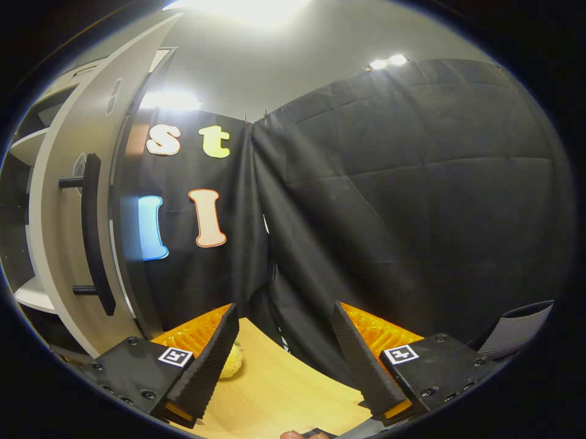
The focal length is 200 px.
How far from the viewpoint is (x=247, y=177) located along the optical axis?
42.79 inches

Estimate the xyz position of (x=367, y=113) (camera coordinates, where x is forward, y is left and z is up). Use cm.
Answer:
(62.4, -30.3, 48.3)

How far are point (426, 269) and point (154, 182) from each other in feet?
3.571

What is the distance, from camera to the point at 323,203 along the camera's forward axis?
0.781 metres

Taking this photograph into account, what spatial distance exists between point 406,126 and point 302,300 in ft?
3.153

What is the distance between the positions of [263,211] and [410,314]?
2.953ft

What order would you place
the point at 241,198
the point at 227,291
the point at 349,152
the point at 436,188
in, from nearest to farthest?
the point at 436,188
the point at 349,152
the point at 227,291
the point at 241,198

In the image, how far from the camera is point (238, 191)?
3.389 ft

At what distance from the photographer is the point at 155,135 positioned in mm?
694

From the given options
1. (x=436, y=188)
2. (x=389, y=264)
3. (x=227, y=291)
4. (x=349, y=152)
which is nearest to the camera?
(x=436, y=188)

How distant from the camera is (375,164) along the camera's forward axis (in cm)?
62.3

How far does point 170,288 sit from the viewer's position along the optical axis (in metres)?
0.628

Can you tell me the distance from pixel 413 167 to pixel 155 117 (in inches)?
47.06

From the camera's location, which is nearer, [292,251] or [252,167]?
[292,251]

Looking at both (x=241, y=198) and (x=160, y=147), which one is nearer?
(x=160, y=147)

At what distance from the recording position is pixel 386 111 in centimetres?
56.5

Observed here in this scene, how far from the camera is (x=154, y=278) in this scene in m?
0.580

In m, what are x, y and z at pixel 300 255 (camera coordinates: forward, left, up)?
(0.865, -0.033, -0.187)

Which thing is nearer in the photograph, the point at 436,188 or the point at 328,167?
the point at 436,188

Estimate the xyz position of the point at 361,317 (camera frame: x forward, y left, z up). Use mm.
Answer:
(111, -48, -76)

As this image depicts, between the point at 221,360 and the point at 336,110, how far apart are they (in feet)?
3.139

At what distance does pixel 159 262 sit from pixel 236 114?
1.346 meters

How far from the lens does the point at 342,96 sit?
0.701m
